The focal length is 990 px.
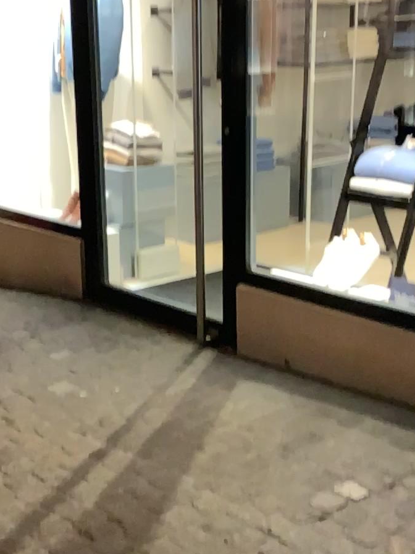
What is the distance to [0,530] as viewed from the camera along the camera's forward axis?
2.85m

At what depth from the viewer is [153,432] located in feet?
11.6

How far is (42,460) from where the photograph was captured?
3337mm

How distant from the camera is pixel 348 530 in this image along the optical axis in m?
2.75

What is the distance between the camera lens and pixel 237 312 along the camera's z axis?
13.8 feet

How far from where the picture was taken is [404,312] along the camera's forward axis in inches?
141

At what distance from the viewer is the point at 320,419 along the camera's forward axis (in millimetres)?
3571

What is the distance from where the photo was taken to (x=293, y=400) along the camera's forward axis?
12.3 ft
